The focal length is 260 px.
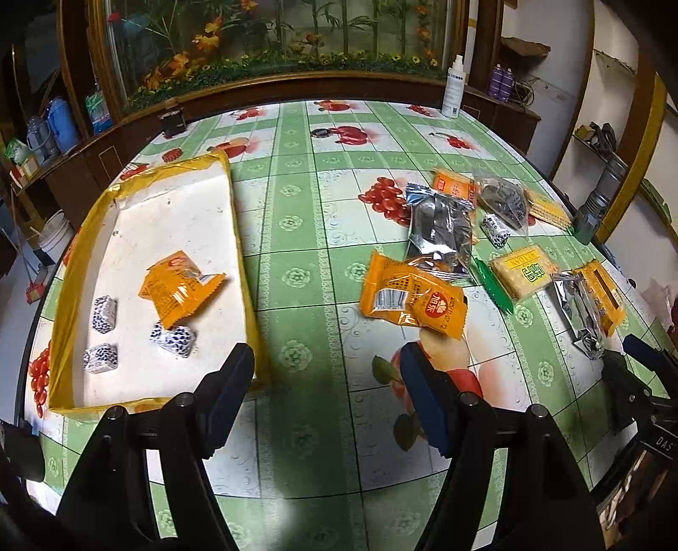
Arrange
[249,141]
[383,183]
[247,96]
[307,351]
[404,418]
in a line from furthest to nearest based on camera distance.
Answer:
[247,96] > [249,141] > [383,183] > [307,351] > [404,418]

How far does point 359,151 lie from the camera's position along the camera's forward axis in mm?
348

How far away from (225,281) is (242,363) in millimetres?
127

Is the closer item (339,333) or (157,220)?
(339,333)

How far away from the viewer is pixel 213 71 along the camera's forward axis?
860 millimetres

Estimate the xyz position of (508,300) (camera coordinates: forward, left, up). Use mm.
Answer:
(177, -150, -18)

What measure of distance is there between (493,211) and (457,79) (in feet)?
1.350

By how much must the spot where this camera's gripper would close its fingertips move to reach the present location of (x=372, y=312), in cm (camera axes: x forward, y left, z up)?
(4.6, -3.2, 1.1)

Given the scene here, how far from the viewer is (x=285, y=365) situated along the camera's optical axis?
0.167m

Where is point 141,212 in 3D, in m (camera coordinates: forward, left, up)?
(0.273, 0.242, 0.087)

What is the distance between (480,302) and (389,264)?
0.088m

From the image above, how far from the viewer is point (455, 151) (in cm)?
36.8

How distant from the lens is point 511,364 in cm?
15.8

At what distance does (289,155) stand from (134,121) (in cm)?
122.1

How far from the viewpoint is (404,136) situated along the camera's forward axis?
396mm

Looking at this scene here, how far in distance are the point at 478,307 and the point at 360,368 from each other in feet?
0.369

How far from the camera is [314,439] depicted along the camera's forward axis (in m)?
0.137

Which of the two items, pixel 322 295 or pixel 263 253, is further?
pixel 263 253

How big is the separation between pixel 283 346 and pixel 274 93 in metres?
1.219

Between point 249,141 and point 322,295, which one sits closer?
point 322,295

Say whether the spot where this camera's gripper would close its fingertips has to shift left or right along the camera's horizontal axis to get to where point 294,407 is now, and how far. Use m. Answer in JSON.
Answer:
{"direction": "left", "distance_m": 0.019}

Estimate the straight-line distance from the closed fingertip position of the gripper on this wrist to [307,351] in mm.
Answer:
47

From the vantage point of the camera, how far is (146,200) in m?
0.285

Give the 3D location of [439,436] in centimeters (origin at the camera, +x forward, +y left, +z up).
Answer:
(6.6, -3.6, -5.0)

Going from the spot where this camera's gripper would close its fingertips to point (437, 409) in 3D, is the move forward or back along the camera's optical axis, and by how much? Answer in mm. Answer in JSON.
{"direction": "back", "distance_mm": 60}

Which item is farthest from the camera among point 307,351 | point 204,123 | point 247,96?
point 247,96

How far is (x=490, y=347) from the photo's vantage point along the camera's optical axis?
16.9 cm
